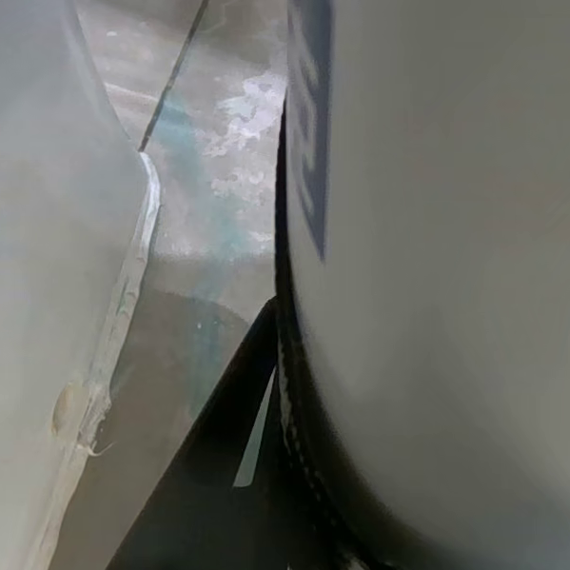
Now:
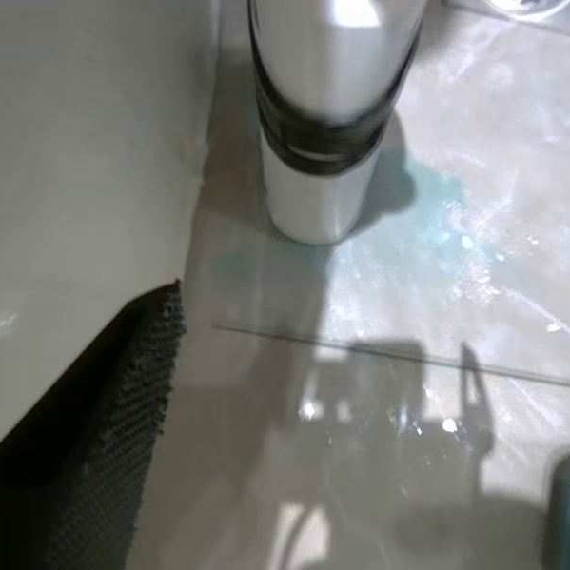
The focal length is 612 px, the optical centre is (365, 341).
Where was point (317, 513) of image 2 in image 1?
out of view
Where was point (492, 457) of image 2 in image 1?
out of view
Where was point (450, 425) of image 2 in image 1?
out of view
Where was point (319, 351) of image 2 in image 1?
out of view
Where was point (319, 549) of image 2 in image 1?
out of view
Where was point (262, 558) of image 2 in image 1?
out of view
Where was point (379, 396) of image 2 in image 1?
out of view
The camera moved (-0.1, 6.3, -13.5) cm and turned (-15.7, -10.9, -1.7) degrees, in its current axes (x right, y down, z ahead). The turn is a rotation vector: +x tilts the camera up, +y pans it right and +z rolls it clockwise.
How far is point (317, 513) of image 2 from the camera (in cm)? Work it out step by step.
Match in image 1: out of view, so can't triangulate
Depth ≈ 36.0 cm
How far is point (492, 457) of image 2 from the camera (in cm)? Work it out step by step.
Match in image 1: out of view, so can't triangulate
Depth ≈ 37.6 cm
